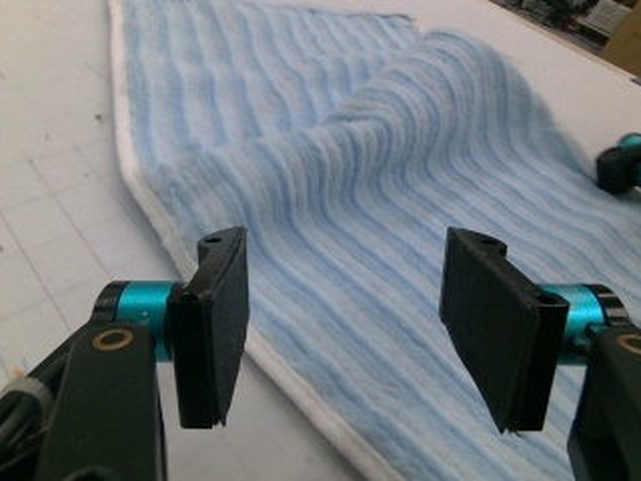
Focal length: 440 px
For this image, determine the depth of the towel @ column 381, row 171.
22.6 cm

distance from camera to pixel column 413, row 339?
16.9 cm

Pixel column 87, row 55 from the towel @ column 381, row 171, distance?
18.4 cm

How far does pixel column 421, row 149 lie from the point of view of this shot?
24.2 cm

